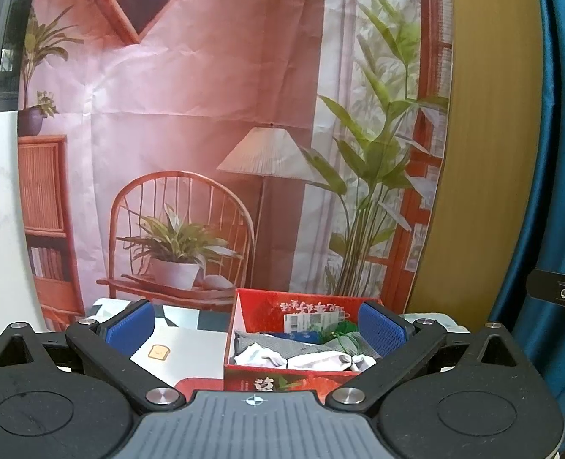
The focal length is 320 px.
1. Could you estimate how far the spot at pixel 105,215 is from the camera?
about 78 centimetres
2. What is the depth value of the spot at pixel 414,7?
about 66 centimetres
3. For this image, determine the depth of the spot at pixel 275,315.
about 63 centimetres
